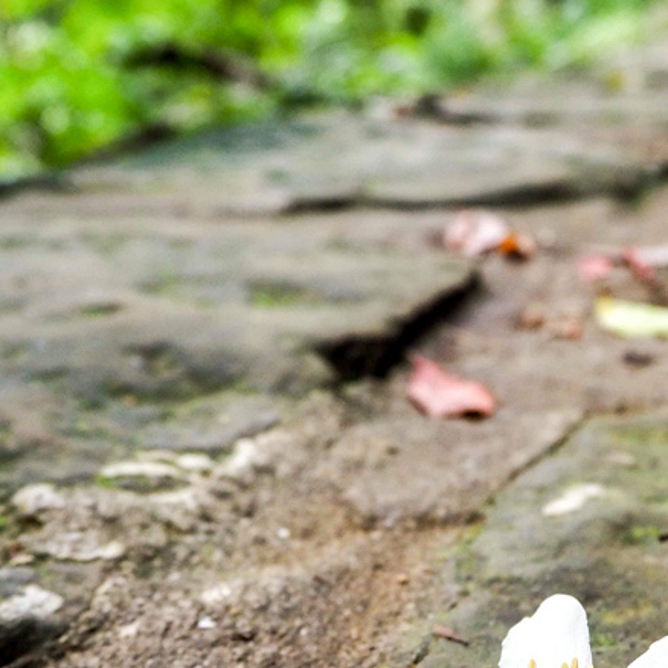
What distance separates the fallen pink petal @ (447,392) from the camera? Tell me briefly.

The camera is 11.4 inches from the fallen pink petal @ (447,392).

